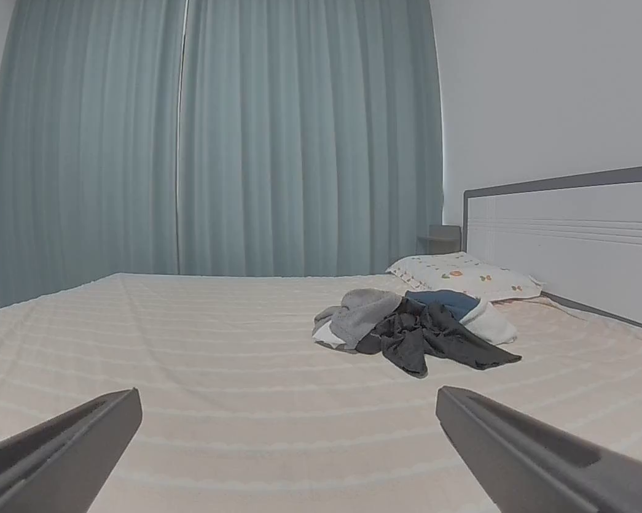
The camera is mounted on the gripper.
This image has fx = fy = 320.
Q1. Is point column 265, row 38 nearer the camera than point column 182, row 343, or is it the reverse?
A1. Going with point column 182, row 343.

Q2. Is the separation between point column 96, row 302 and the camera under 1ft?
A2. no

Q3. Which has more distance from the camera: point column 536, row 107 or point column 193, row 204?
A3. Looks like point column 193, row 204.

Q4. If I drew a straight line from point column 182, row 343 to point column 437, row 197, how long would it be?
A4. Best guess: 5.9ft.

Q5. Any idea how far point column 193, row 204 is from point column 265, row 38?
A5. Approximately 3.8ft.

